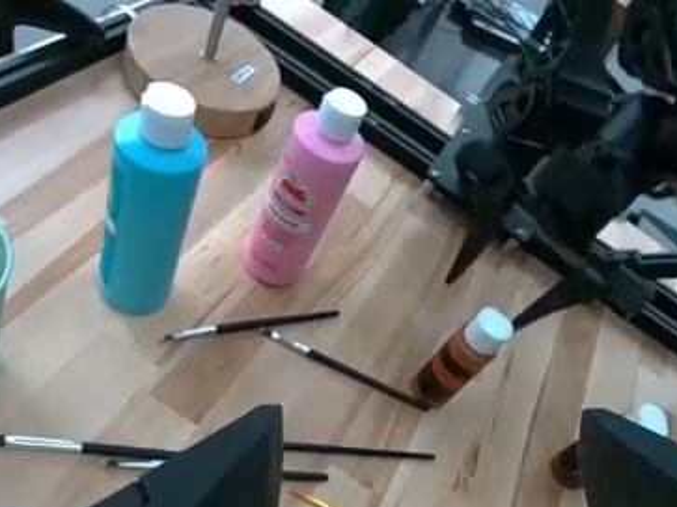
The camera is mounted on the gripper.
To put the white cap at (168, 101) dead centre, is aiming the camera a bit more to the right the correct fix?
no
Would taping a card over the left half of the image leave the white cap at (168, 101) mostly uncovered?
no
If a robot mixed up left and right and fetched what it thought was the right one of the pink bottle at (325, 148) and the teal bottle at (159, 157) in this image, which would it bring, the teal bottle at (159, 157) or the pink bottle at (325, 148)?
the teal bottle
To line the pink bottle at (325, 148) up vertically with the teal bottle at (159, 157) in the picture, must the pink bottle at (325, 148) slide to the right?
no
